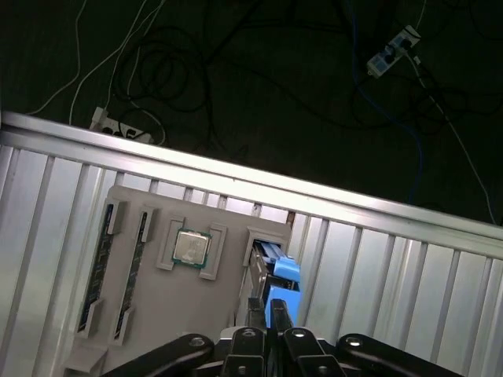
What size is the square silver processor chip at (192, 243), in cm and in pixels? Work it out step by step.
Real size: about 3.5 cm
Edge pixels: (188, 263), (195, 231)
Apparent size = sqrt((195 - 188)^2 + (263 - 231)^2) = 33 px
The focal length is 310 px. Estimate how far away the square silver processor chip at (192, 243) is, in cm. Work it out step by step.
Distance = focal length * real size / apparent size = 310 * 3.5 / 33 = 32.9 cm
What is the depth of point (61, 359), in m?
0.345
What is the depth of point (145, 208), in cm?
32.1
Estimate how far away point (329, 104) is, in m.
1.196
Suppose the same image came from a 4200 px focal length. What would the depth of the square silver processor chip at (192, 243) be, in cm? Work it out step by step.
Distance = focal length * real size / apparent size = 4200 * 3.5 / 33 = 445.5 cm
